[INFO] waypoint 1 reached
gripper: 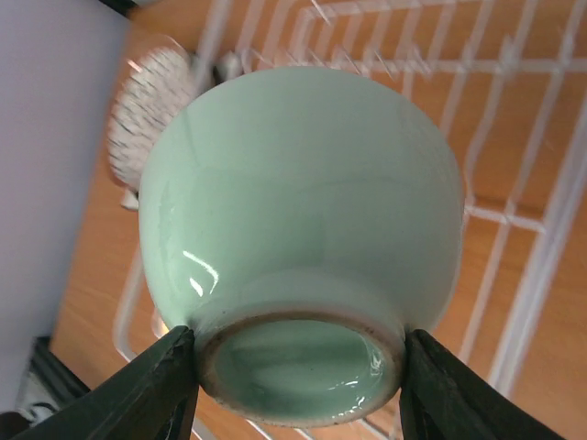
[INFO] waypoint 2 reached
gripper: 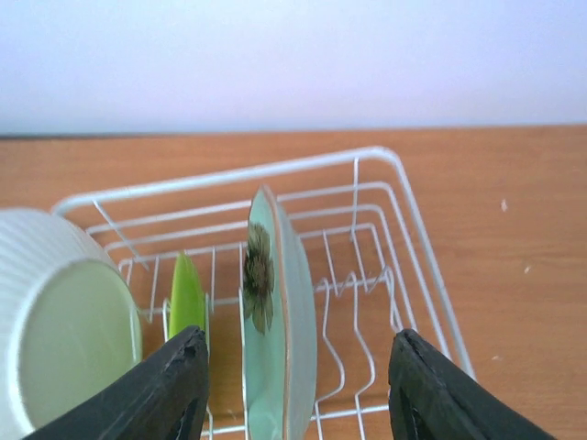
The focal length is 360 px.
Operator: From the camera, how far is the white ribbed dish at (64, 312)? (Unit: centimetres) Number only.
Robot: 22.3
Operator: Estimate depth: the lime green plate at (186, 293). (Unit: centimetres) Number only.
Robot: 23.8
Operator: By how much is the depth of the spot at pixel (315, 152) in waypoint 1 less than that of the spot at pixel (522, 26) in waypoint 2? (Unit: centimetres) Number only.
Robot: 27.9
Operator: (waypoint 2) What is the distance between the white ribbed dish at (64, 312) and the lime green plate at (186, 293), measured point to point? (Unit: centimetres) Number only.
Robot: 7.5
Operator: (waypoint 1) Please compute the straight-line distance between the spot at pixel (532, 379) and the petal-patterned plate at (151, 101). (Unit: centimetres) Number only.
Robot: 52.7
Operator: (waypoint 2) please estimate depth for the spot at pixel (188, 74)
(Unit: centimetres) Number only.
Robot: 46.4
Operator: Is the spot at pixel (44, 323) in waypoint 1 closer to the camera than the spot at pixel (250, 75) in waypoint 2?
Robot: no
